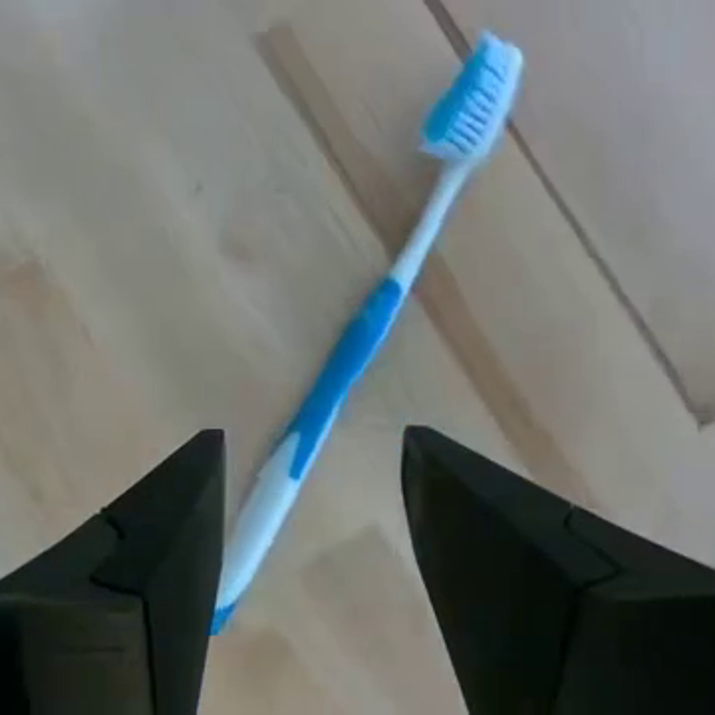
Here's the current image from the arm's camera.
Relative to the gripper's current aim, how far over and up or down is the white-blue toothbrush at (463, 126) (inches)?
1.6 to the right, then 2.0 up
Would moving the gripper 2 inches in its pointing direction leave it still before the white-blue toothbrush at (463, 126)? Return a boolean.
true
